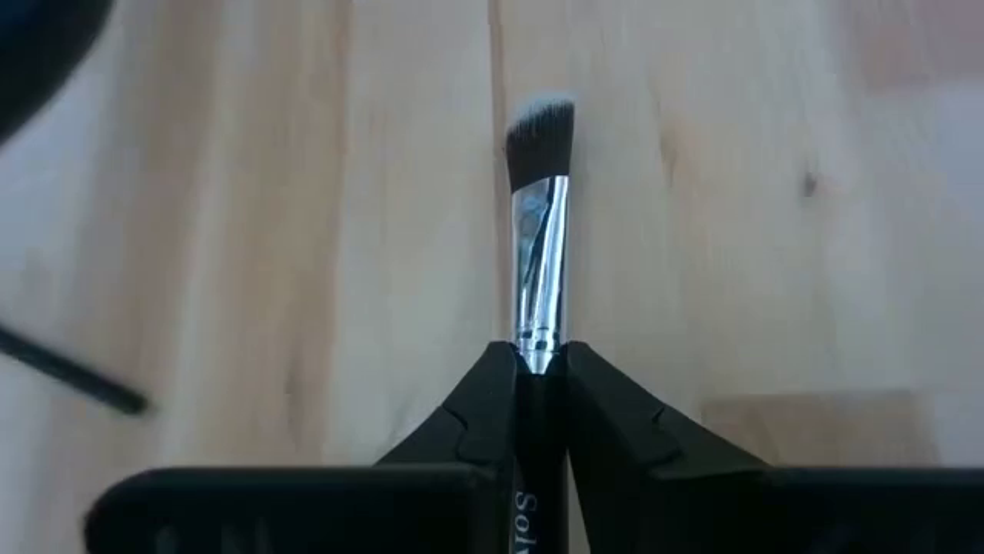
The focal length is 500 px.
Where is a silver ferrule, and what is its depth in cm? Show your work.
Location: (538, 199)
Edge pixels: (540, 180), (540, 373)
Span in pixels = 373 - 180 = 193 px
Real span ≈ 4.4 cm
Depth = focal length * real span / span in pixels = 500 * 4.4 / 193 = 11.4 cm
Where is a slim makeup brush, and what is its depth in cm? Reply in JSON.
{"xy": [541, 130], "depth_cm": 11.9}
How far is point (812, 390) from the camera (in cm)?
11.3
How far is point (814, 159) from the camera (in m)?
0.13
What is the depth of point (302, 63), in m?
0.16
